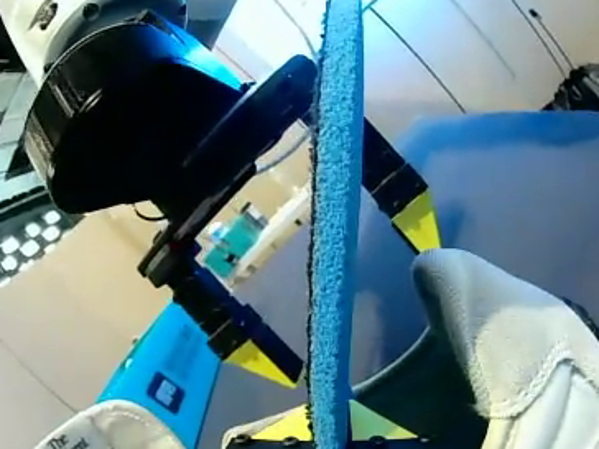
* **distance from the insole seen at <336, 196> to pixel <392, 53>:** 206 cm
* **the insole seen at <336, 196> camera distance:** 7 cm
* **pixel <438, 104> distance from viewpoint:** 188 cm
* **pixel <247, 37> camera distance:** 157 cm
* **pixel <371, 170> camera range:** 13 cm
* **straight-line distance pixel <408, 7> to pixel <60, 247>:** 288 cm
* **pixel <247, 37> / pixel <371, 170> distance:** 174 cm
* **shallower of pixel <60, 247> and pixel <392, 53>:** pixel <392, 53>
